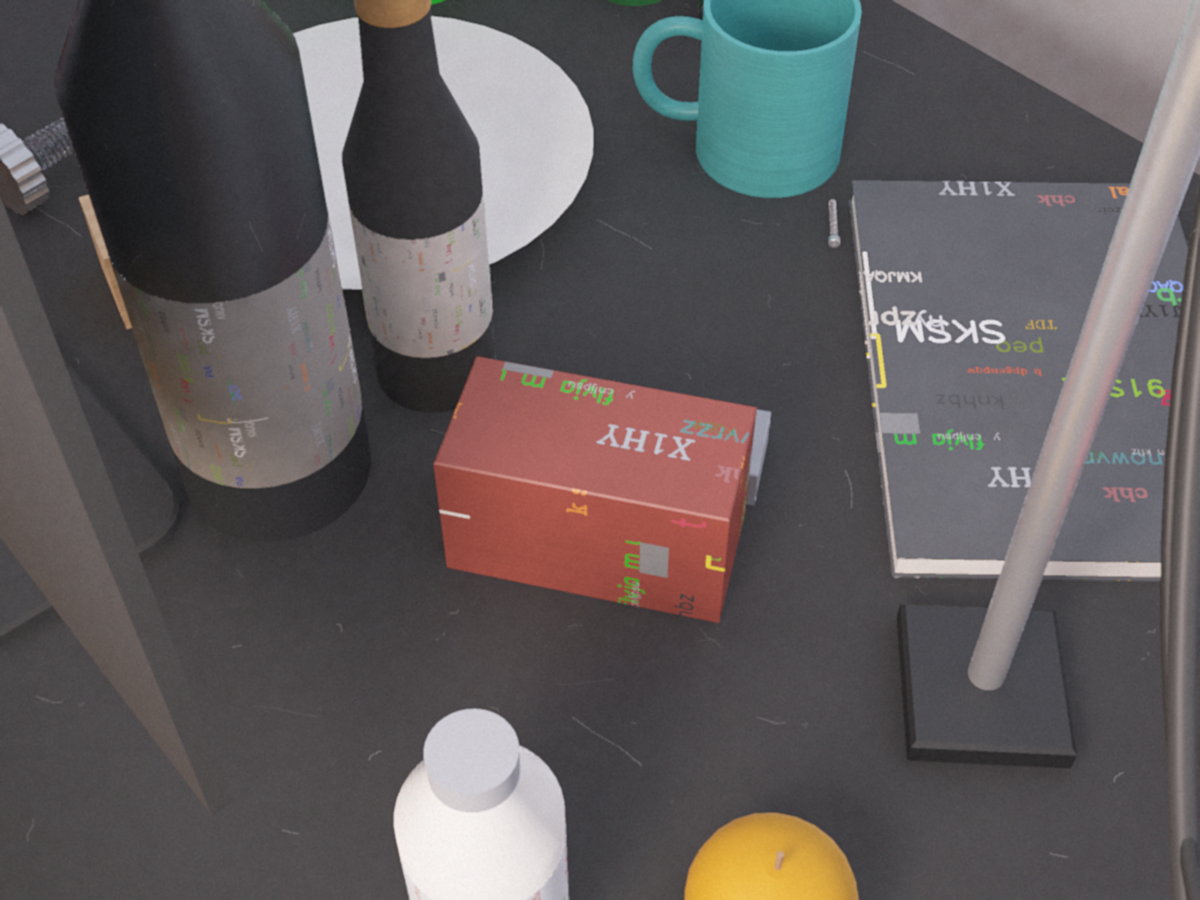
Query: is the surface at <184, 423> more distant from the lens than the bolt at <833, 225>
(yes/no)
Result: no
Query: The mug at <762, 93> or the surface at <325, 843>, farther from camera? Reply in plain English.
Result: Of the pair the mug at <762, 93> and the surface at <325, 843>, the one farther out is the mug at <762, 93>.
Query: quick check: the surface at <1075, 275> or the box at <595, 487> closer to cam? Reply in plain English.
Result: Depth-wise, of the surface at <1075, 275> and the box at <595, 487>, the nearer is the box at <595, 487>.
